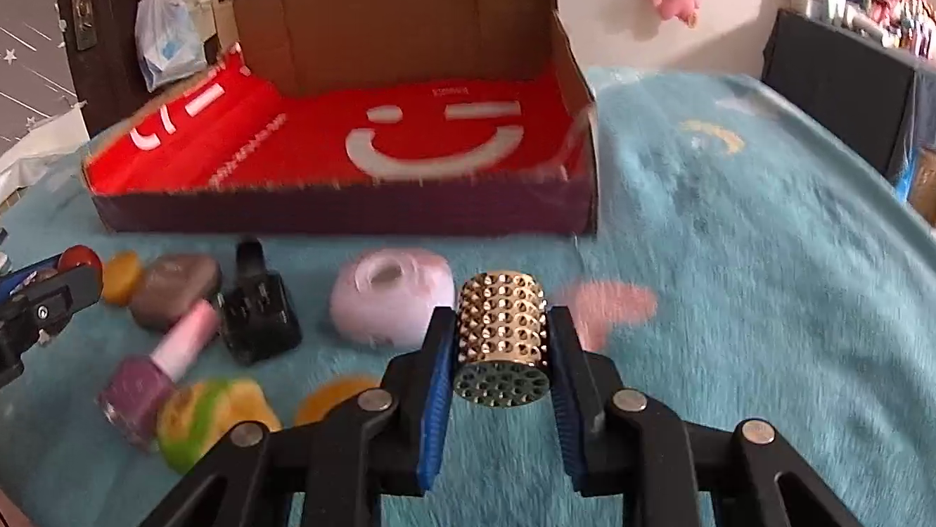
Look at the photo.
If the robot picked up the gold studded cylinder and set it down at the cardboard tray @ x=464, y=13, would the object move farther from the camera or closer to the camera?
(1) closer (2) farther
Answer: 2
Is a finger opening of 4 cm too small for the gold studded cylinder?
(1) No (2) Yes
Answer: 1
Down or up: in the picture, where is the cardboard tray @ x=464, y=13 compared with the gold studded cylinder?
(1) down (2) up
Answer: 2
